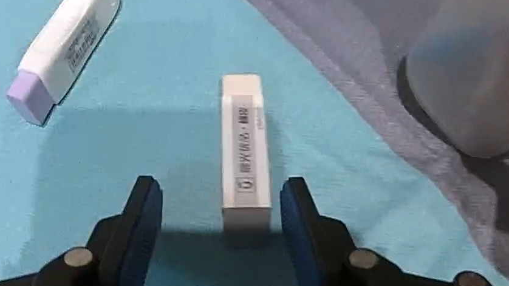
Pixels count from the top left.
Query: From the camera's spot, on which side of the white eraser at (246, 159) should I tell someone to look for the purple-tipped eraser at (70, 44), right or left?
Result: left
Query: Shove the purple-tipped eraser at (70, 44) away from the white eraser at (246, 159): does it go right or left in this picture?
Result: left
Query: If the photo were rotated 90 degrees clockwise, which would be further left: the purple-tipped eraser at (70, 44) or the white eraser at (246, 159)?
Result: the white eraser
